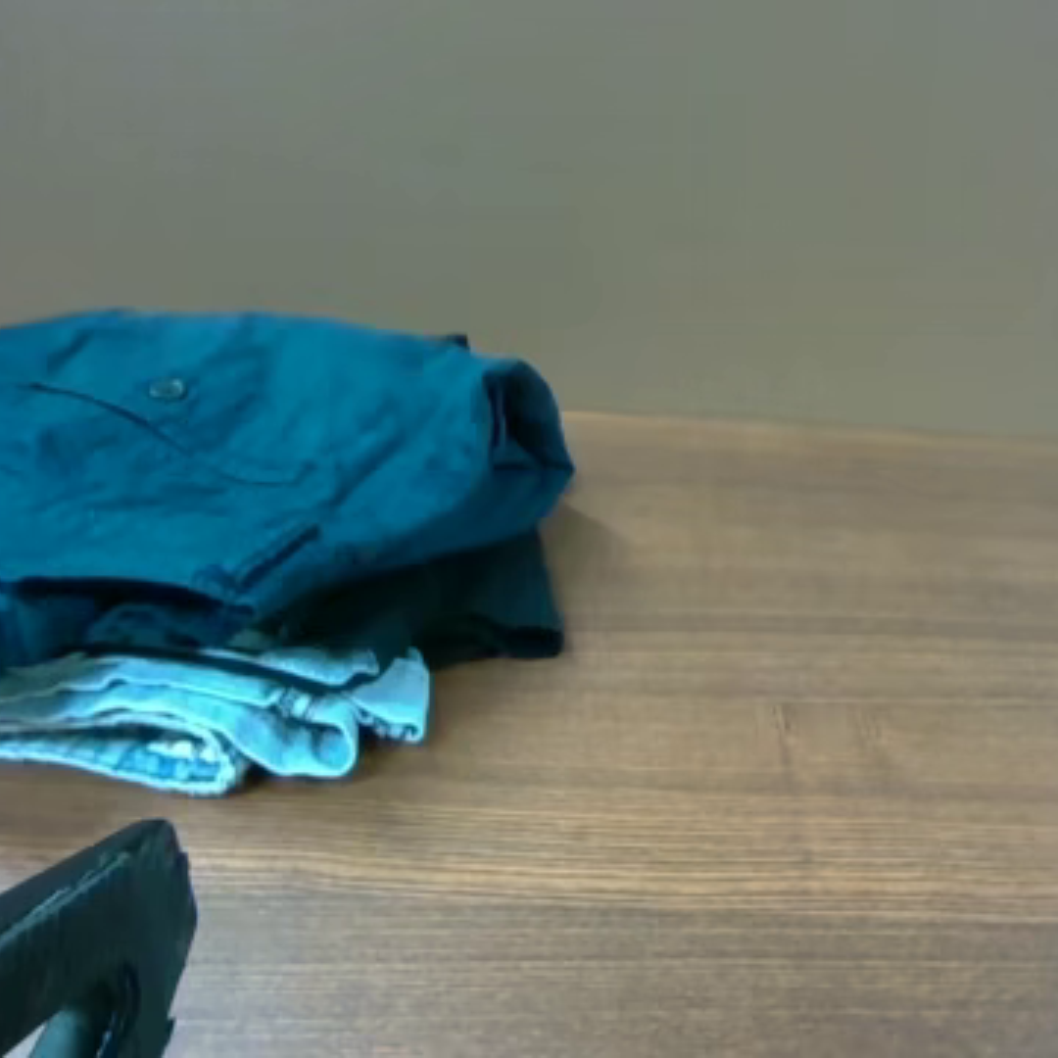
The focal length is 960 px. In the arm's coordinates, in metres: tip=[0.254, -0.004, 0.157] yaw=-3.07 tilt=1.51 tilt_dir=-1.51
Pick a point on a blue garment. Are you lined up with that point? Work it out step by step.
Blue garment: pixel (7, 486)
Where the gripper would land if it went straight down: below the image
Gap right in the image ≈ -0.203 m
Gap up in the image ≈ 0.204 m
Image right, in the arm's axes = (cos(yaw), sin(yaw)) = (cos(-3.07), sin(-3.07)) = (-0.997, -0.072)
Image up, in the arm's axes = (-sin(yaw), cos(yaw)) = (0.072, -0.997)
Move = gap right × image right + gap up × image up = -0.203 × (-0.997, -0.072) + 0.204 × (0.072, -0.997) = (0.217, -0.189) m
Target = tip + move = (0.254, -0.004) + (0.217, -0.189) = (0.471, -0.193) m
Length of the move = √(0.217² + (-0.189)²) = 0.288 m
Lined up (within 0.02 m)? 0.288 ≥ 0.02, so no
